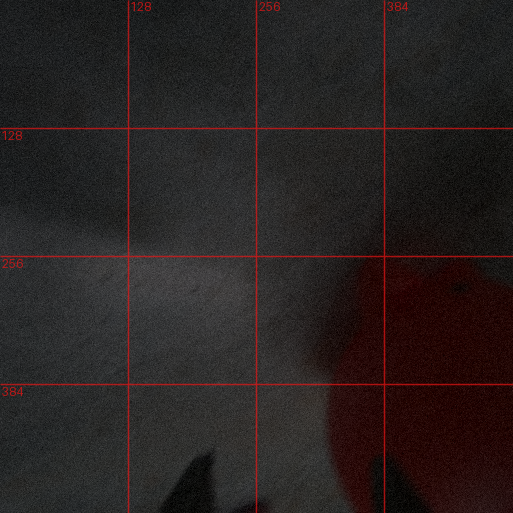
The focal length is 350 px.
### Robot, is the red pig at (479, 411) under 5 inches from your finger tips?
yes

